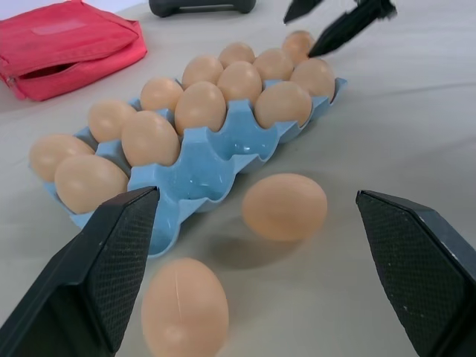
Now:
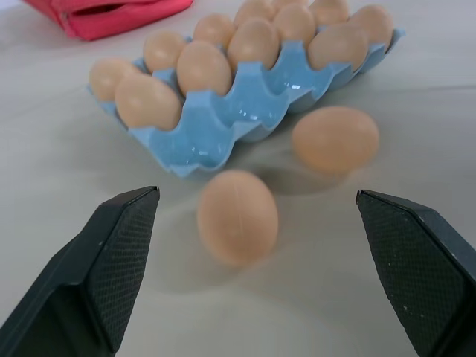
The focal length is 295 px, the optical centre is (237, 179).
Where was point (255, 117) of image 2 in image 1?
[205, 184]
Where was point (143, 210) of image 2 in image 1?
on the gripper
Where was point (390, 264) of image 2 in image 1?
on the gripper
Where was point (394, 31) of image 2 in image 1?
[337, 81]
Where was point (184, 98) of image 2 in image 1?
[129, 173]
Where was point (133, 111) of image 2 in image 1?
[75, 194]
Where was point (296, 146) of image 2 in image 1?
[248, 212]
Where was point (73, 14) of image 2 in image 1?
[20, 78]
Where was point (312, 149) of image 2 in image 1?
[263, 217]
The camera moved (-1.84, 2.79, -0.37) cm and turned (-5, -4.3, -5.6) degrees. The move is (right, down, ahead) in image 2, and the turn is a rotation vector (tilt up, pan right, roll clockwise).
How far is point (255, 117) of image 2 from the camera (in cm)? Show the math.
In image 1: (205, 184)
Lens distortion: small
With the camera's turn undone = (205, 184) rotated by (5, 4.3, 5.6) degrees = (228, 156)
Shift in y = 156 - 117 = 39 px
Pixels from centre = 156 - 179 = -23 px
Depth = (focal length * move down - pixels from centre * move ahead) / shift = (295 * 2.79 - (-23) * (-0.37)) / 39 = (823.05 - 8.51) / 39 = 814.54 / 39 = 20.9 cm
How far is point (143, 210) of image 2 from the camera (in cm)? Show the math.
In image 1: it moves with the camera, so can't triangulate
Estimated depth: about 8.7 cm
